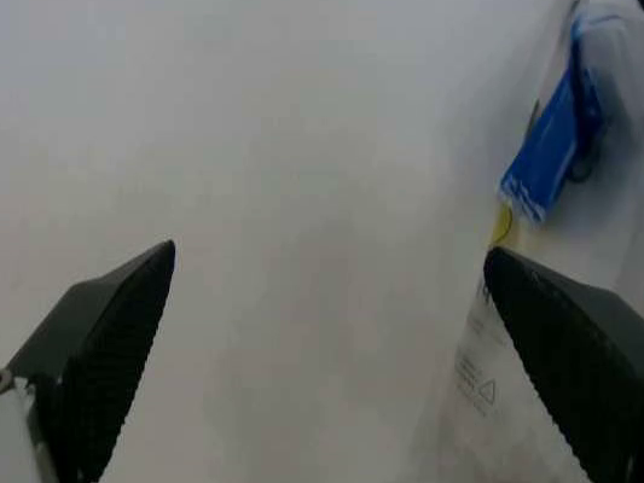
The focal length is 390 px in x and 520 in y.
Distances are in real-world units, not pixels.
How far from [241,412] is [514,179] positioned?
0.348 meters

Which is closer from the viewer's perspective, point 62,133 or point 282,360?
point 62,133

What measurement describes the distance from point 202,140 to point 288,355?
19.5cm

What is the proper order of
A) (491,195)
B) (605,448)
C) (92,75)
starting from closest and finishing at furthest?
(605,448) < (92,75) < (491,195)

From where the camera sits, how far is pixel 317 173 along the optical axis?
401 millimetres

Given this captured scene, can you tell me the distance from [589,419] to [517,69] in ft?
1.250

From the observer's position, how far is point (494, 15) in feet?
1.299

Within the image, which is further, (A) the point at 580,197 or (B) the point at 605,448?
(A) the point at 580,197

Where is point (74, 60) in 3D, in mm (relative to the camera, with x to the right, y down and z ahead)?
(-230, -126, 351)

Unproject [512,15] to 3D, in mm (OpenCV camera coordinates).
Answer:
(185, -166, 398)

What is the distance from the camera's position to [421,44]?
39.2cm

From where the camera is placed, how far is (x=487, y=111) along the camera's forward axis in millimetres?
413

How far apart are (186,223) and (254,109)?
110 millimetres

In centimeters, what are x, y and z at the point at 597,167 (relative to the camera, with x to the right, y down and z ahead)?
(24.8, -5.0, 37.2)

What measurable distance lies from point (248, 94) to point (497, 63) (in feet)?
0.814

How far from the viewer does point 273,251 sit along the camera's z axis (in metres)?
0.410

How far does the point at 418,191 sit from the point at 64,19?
36.0cm

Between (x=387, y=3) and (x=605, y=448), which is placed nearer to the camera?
(x=605, y=448)

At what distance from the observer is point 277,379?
43.8 cm

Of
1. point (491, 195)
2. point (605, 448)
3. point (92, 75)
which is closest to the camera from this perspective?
point (605, 448)

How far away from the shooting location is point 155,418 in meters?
0.428

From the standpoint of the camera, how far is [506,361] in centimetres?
40.4

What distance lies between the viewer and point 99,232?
0.382m
